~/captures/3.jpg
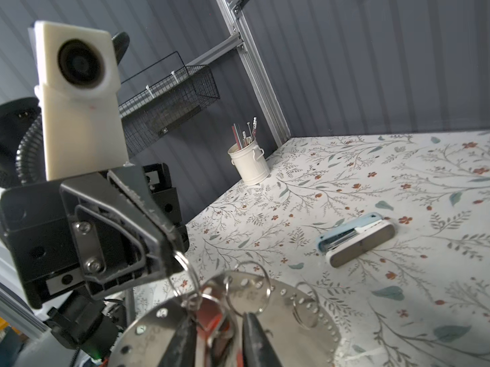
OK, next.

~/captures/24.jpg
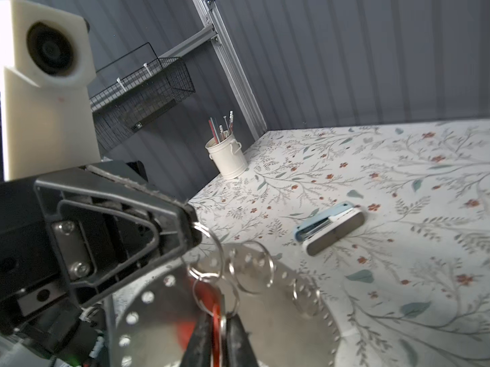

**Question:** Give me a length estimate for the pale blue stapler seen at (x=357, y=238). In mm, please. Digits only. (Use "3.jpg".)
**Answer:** 101

